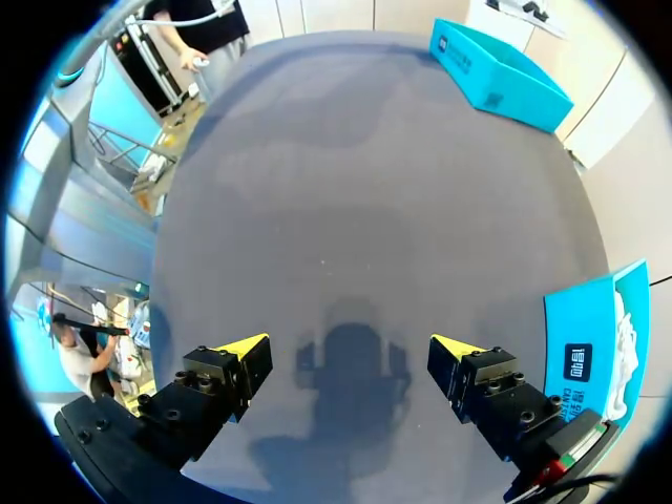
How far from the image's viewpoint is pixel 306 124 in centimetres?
33.3

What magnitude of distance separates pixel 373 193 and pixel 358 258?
0.308 feet

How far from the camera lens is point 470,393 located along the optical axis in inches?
2.47

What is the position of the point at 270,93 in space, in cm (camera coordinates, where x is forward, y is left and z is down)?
(37.1, 17.9, -36.9)

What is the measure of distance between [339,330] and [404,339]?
0.077 meters

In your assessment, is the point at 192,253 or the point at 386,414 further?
the point at 192,253

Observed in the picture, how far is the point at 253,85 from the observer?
1.276 ft

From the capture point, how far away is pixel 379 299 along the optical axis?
0.833 ft

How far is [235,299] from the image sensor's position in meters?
0.256

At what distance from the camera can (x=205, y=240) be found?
0.915 ft

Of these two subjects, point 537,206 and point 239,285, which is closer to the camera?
point 239,285

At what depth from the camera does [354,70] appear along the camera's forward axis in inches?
15.30

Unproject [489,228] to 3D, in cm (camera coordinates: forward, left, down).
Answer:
(27.5, -20.4, -4.4)

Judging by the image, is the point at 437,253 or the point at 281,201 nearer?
the point at 437,253

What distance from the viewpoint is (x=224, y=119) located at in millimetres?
355

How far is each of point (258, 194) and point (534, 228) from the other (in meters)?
0.448

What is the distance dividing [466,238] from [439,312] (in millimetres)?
108

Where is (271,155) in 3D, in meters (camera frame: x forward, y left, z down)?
(0.315, 0.128, -0.166)

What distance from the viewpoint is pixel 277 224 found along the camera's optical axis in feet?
0.925

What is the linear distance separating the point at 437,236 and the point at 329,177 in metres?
0.170

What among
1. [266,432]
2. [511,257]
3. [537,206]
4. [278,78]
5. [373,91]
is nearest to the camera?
[266,432]

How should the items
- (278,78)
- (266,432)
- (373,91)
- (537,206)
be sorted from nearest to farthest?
(266,432), (537,206), (373,91), (278,78)

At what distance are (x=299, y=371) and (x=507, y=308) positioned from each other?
28.5cm
